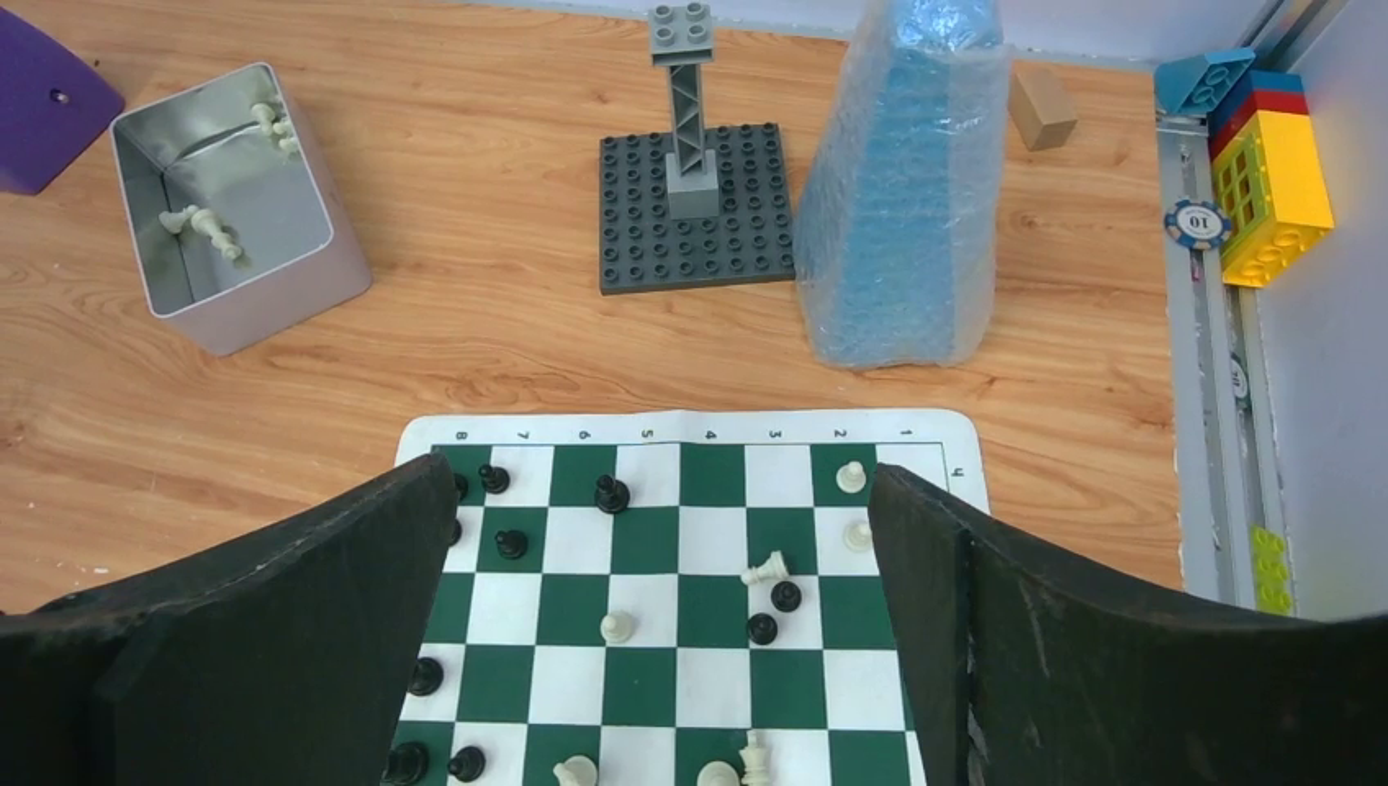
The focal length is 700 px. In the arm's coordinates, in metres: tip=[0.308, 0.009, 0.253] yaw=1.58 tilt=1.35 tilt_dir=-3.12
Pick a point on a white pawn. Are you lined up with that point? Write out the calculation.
White pawn: at (768, 572)
Going straight down, the gripper lands at: (699, 634)
Gap right in the image ≈ 0.037 m
Gap up in the image ≈ 0.031 m
Image right, in the arm's axes = (cos(yaw), sin(yaw)) = (cos(1.58), sin(1.58)) = (-0.009, 1.000)
Image up, in the arm's axes = (-sin(yaw), cos(yaw)) = (-1.000, -0.009)
Move = gap right · image right + gap up · image up = 0.037 · (-0.009, 1.000) + 0.031 · (-1.000, -0.009) = (-0.031, 0.037) m
New position = tip + move = (0.308, 0.009) + (-0.031, 0.037) = (0.277, 0.046) m
Distance to move = √((-0.031)² + 0.037²) = 0.048 m
Lined up (within 0.02 m)? 0.048 ≥ 0.02, so no
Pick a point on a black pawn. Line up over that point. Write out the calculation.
Black pawn: at (758, 626)
Going straight down, the gripper lands at: (699, 634)
Gap right in the image ≈ 0.031 m
Gap up in the image ≈ 0.004 m
Image right, in the arm's axes = (cos(yaw), sin(yaw)) = (cos(1.58), sin(1.58)) = (-0.009, 1.000)
Image up, in the arm's axes = (-sin(yaw), cos(yaw)) = (-1.000, -0.009)
Move = gap right · image right + gap up · image up = 0.031 · (-0.009, 1.000) + 0.004 · (-1.000, -0.009) = (-0.004, 0.031) m
New position = tip + move = (0.308, 0.009) + (-0.004, 0.031) = (0.304, 0.040) m
Distance to move = √((-0.004)² + 0.031²) = 0.031 m
Lined up already (within 0.02 m)? 0.031 ≥ 0.02, so no
